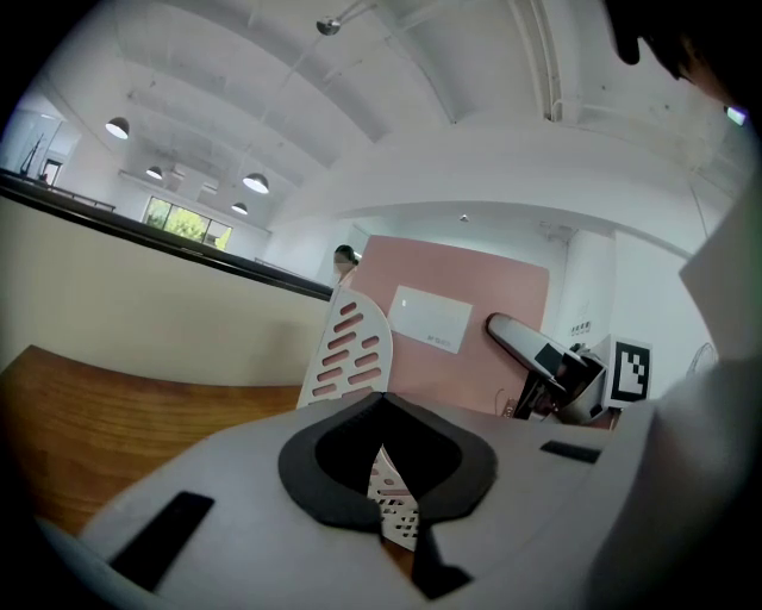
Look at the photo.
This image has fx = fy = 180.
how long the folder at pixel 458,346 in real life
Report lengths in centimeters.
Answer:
7.9 centimeters end to end.
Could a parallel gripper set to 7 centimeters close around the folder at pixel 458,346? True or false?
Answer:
True
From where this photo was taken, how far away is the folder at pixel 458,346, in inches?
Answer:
6.5 inches from the camera.
